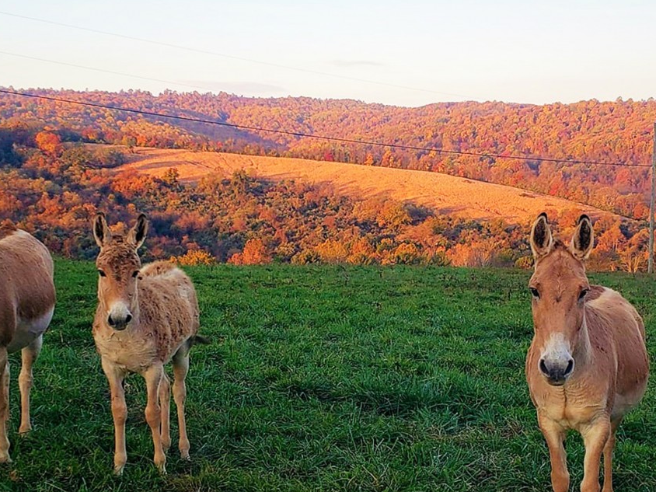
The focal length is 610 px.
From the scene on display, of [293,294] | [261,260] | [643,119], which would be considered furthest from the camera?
[643,119]

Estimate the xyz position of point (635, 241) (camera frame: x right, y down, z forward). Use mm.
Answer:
(18931, -200, 41219)

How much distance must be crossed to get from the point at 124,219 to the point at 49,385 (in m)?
37.8

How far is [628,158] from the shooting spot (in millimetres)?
66947

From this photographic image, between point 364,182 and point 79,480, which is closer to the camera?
point 79,480

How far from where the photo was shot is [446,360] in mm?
9990

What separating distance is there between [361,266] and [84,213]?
19.4 metres

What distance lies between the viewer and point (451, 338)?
11.8 metres

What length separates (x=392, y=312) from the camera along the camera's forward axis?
46.7 feet

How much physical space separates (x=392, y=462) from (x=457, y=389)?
270cm

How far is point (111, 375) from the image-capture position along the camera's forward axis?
5195 mm

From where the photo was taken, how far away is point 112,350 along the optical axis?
5077 mm

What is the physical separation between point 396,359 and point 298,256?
2640 cm

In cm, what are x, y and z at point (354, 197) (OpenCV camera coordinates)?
(225, -446, 5767)

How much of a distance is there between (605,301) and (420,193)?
53139 mm

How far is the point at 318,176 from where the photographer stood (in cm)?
6305

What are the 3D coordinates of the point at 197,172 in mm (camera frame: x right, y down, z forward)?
(-12737, -7201, 59298)

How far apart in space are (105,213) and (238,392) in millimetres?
3356

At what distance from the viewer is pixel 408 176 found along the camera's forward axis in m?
64.7

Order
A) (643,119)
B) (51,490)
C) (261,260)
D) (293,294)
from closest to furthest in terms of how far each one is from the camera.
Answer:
(51,490), (293,294), (261,260), (643,119)

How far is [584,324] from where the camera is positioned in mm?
4434

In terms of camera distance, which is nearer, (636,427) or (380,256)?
(636,427)

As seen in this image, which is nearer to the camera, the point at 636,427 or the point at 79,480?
the point at 79,480
